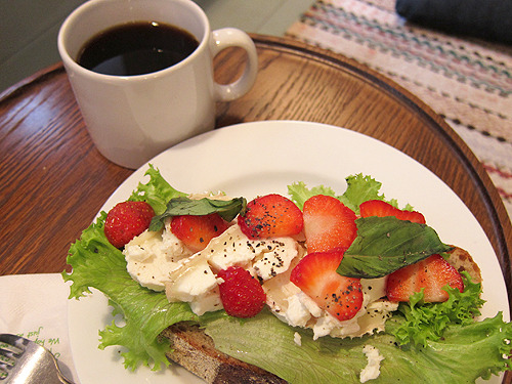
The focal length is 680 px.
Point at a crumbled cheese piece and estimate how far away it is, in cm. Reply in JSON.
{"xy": [251, 253], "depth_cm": 33.4}
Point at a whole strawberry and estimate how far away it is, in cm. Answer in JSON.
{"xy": [241, 293], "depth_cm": 31.9}
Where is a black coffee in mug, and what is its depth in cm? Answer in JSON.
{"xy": [136, 48], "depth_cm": 40.9}
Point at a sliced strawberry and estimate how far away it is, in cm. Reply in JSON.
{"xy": [425, 280], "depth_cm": 32.7}
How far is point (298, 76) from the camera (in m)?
0.477
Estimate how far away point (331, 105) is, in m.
0.459
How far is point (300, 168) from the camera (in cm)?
40.4
